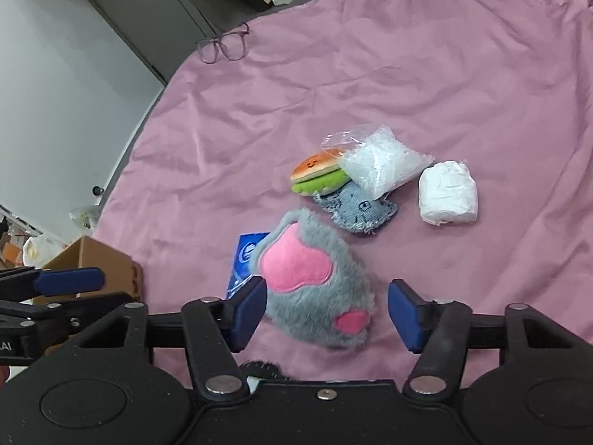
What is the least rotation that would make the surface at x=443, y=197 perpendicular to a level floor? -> 84°
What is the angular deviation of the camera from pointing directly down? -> 39°
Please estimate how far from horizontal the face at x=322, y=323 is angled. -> 59°
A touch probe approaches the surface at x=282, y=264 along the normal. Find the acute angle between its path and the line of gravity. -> 13°
